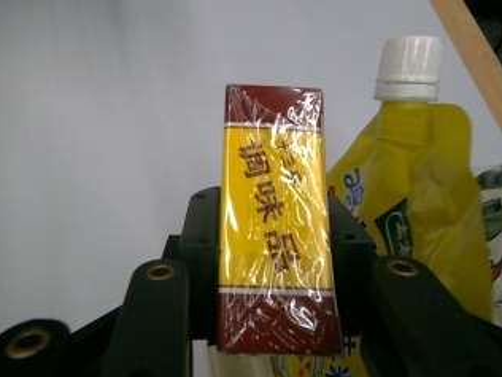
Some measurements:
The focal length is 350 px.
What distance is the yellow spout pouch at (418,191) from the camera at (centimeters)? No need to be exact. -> I'd estimate 11 cm.
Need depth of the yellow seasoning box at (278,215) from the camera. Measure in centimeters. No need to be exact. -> 8 cm or so.
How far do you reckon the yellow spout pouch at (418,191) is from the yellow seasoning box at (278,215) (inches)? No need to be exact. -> About 2 in, straight-line.
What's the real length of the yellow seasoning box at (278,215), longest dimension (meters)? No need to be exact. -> Best guess, 0.06 m.
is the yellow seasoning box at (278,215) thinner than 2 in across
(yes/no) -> Yes
